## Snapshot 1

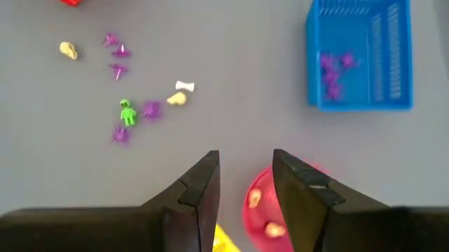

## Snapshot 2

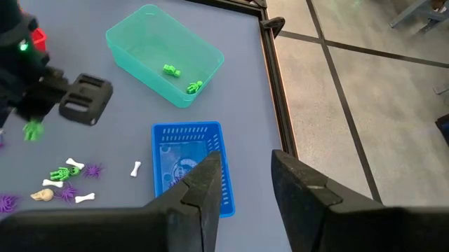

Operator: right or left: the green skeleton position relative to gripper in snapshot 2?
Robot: left
